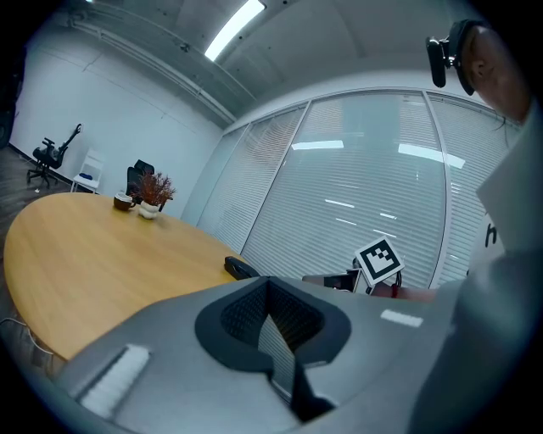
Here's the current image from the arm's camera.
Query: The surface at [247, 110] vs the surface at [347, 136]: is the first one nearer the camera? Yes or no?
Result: no
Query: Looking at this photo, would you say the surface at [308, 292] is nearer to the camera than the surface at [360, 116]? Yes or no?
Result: yes
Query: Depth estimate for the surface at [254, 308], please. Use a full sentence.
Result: By my estimate, the surface at [254, 308] is 8.2 cm from the camera.
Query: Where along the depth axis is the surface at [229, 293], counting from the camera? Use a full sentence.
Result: The range from the camera to the surface at [229, 293] is 7.6 cm.
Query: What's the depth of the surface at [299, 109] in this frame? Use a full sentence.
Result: The distance from the camera to the surface at [299, 109] comes out to 123.5 cm.
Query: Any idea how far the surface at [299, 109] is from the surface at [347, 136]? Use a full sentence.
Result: The surface at [299, 109] and the surface at [347, 136] sit about 83.0 cm from each other.
